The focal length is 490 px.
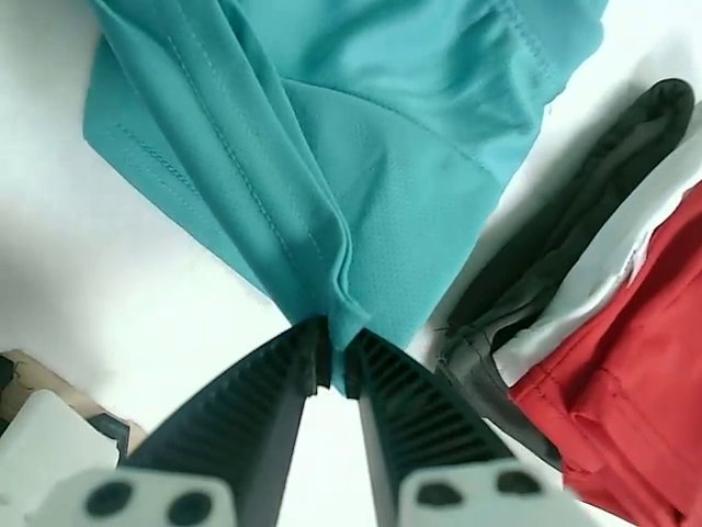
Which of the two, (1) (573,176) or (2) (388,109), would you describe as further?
(1) (573,176)

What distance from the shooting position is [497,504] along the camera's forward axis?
7.1 centimetres

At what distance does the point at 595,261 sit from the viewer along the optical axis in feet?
0.679

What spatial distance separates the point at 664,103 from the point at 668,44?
3.9 centimetres

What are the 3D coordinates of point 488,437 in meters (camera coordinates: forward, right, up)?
(0.090, 0.023, -0.031)

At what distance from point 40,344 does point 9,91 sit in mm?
98

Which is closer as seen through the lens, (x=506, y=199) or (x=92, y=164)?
(x=92, y=164)

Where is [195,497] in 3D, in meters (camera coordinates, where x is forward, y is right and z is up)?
(0.072, -0.024, -0.034)

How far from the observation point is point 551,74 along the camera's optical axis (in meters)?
0.215

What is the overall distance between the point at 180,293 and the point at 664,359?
202mm

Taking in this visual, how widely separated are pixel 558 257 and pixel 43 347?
220 mm

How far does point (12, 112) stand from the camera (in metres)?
0.180

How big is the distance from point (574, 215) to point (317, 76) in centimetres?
12.8

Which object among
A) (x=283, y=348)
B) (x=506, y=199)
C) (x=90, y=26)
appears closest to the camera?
(x=283, y=348)

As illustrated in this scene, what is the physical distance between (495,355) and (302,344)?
0.120 meters

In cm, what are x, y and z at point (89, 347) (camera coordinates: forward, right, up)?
(20.7, -11.4, -3.5)

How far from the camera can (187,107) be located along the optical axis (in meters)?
0.157

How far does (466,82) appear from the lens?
207 millimetres

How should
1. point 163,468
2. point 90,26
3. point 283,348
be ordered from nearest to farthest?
point 163,468, point 283,348, point 90,26

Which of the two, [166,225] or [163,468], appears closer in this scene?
[163,468]

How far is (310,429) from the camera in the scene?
242mm

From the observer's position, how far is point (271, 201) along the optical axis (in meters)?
0.155

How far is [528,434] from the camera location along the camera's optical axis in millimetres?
242
